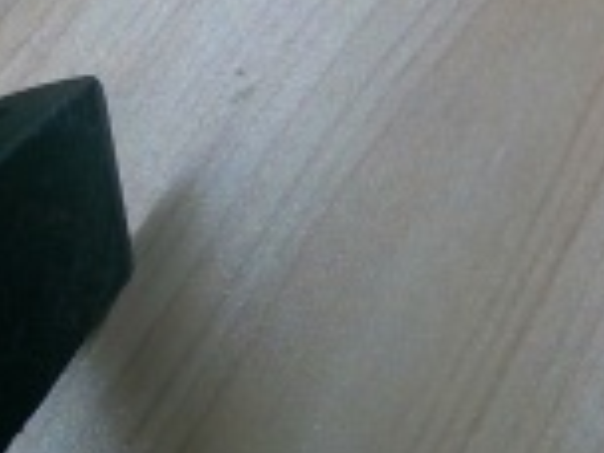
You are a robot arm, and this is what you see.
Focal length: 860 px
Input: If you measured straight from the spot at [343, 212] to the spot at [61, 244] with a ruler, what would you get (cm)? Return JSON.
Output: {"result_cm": 3.1}
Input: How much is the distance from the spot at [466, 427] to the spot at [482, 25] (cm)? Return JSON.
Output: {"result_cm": 4.7}
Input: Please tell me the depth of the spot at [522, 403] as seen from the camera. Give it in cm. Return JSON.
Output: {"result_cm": 8.9}
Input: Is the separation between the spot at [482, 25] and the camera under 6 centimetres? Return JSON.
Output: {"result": false}
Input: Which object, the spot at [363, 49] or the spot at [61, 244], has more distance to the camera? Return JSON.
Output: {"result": "spot at [363, 49]"}
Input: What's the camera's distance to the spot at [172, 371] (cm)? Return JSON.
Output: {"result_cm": 9.7}
